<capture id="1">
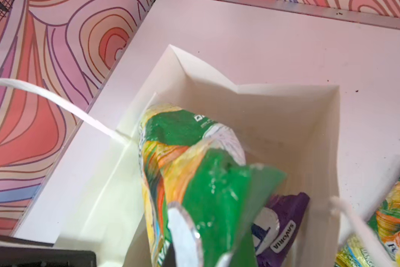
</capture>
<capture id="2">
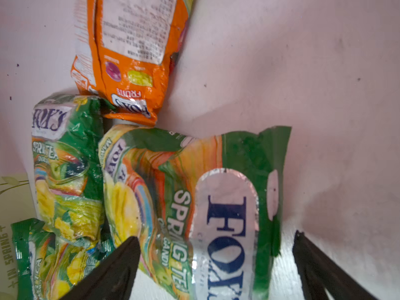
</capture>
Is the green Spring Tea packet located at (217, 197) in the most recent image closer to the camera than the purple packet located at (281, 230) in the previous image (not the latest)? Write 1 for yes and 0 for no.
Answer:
1
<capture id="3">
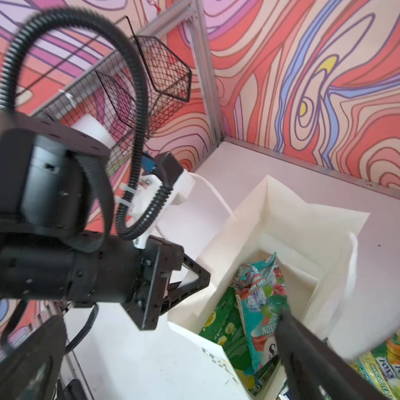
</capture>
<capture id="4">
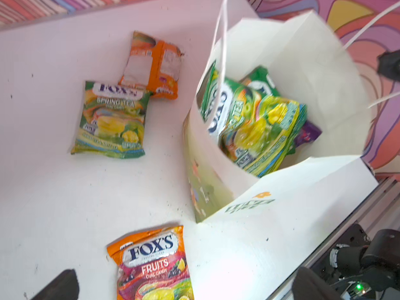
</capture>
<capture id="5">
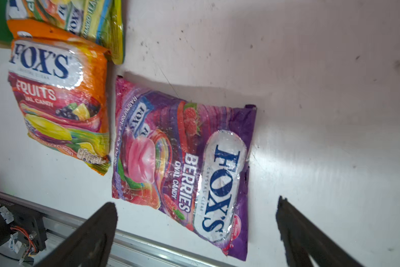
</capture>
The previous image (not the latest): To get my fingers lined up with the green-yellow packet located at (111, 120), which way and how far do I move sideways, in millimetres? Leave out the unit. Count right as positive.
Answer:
-129
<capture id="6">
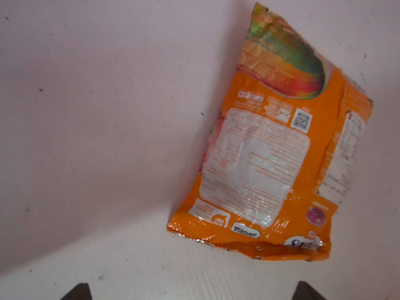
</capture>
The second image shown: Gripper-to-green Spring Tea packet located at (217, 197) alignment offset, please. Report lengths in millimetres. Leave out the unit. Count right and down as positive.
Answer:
3, -30
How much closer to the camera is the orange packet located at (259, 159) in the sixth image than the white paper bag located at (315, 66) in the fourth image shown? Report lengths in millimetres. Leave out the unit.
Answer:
159
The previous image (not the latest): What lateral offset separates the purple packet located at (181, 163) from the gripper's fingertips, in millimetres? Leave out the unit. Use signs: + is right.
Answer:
-8
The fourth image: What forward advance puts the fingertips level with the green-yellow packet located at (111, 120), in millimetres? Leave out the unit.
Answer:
340
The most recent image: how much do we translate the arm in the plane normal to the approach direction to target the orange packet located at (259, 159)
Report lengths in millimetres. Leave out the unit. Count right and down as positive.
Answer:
47, -40
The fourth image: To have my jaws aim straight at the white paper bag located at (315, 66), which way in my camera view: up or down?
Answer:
up
